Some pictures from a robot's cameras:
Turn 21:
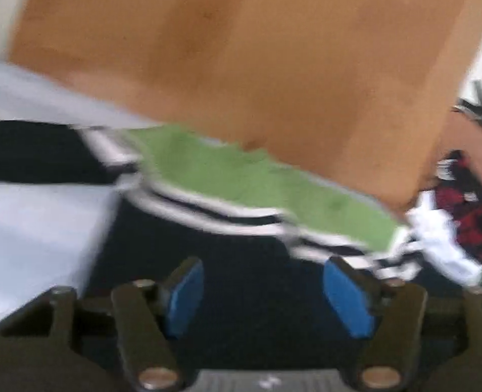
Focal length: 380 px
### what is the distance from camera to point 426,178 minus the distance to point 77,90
Roughly 186 mm.

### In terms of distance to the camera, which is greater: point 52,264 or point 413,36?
point 413,36

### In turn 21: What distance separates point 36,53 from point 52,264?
Close to 464 mm.

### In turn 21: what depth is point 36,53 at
Approximately 539 mm.

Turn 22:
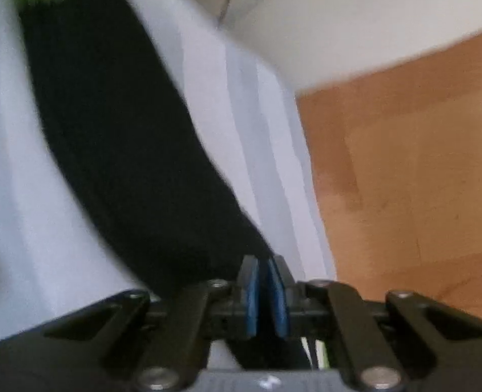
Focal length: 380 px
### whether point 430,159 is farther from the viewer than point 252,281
Yes.

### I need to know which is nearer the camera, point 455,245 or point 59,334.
Point 59,334 is closest.

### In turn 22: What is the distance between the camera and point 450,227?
It's 418 mm away.

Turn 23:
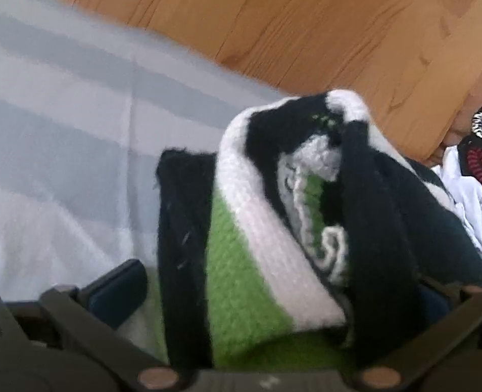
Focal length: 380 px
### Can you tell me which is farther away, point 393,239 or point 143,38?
I think point 143,38.

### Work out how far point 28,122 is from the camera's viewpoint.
Looks like 179 mm.

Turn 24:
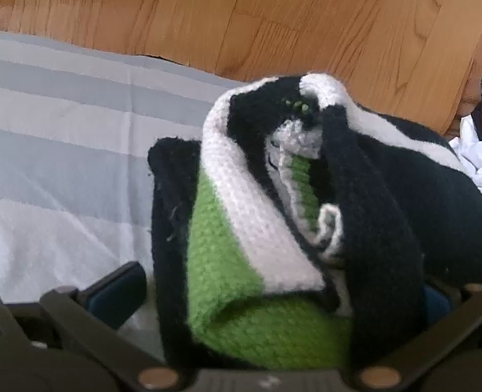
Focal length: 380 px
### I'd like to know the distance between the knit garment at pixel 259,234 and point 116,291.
roughly 52 mm

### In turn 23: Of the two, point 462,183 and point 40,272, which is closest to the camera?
The nearer one is point 40,272.

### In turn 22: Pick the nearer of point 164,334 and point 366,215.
point 164,334

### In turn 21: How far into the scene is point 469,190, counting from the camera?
Roughly 583 mm from the viewpoint.

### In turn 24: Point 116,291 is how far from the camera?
That's 117 mm.

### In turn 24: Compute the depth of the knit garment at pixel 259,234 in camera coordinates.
Around 106 mm.

